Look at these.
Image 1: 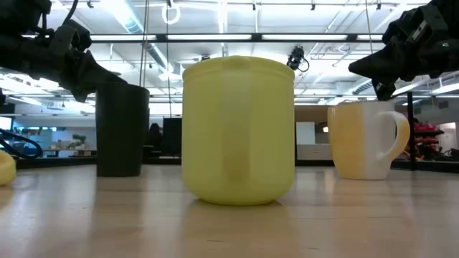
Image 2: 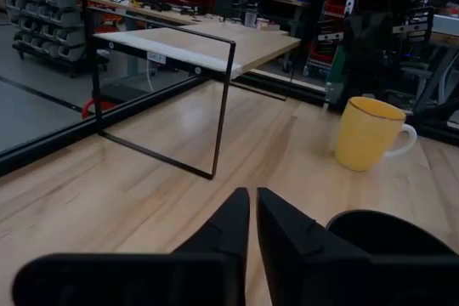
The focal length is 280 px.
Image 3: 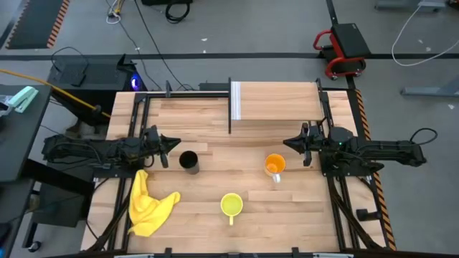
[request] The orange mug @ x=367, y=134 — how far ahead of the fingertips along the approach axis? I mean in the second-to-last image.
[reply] 30.6 cm.
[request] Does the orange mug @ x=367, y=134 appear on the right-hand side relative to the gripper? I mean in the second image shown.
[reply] Yes.
